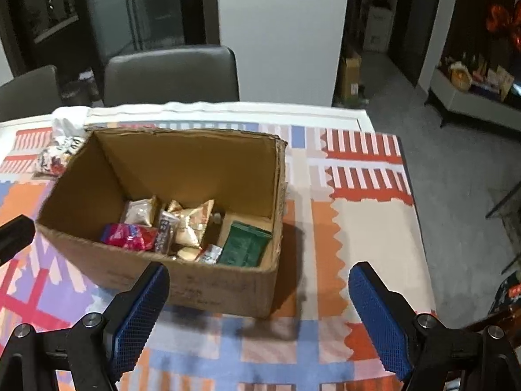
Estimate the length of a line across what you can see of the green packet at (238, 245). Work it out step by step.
Actual span ≈ 4.9 cm
Endpoints: (226, 241), (261, 254)
Span in pixels = √((261 − 226)² + (254 − 241)²) = 37 px
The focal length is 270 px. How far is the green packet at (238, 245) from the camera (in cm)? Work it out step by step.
Depth = focal length × actual span / span in pixels = 270 × 4.9 / 37 = 35.8 cm
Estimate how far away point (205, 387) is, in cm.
23.6
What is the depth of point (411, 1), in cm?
214.9
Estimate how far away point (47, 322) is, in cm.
26.2
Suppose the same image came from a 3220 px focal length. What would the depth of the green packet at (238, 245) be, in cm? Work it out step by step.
Depth = focal length × actual span / span in pixels = 3220 × 4.9 / 37 = 426.4 cm
